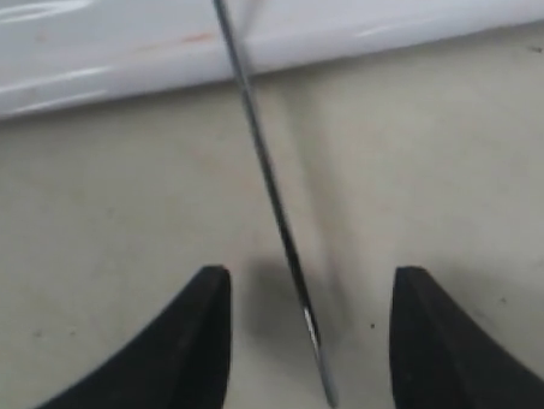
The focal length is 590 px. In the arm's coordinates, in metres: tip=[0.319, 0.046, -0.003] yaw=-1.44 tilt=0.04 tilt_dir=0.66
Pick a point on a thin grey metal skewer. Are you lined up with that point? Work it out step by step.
Thin grey metal skewer: pixel (276, 201)
Where the gripper would land: (314, 278)
Offset right in the picture ≈ -0.009 m
Offset up in the picture ≈ 0.018 m
Picture right, in the arm's axes = (cos(yaw), sin(yaw)) = (cos(-1.44), sin(-1.44)) = (0.130, -0.991)
Picture up, in the arm's axes = (-sin(yaw), cos(yaw)) = (0.991, 0.130)
Move = offset right × picture right + offset up × picture up = -0.009 × (0.130, -0.991) + 0.018 × (0.991, 0.130) = (0.017, 0.011) m
Goal = tip + move = (0.319, 0.046) + (0.017, 0.011) = (0.336, 0.057) m
Distance to move = √(0.017² + 0.011²) = 0.02025 m
Lined up (within 0.02 m)? 0.02025 ≥ 0.02, so no
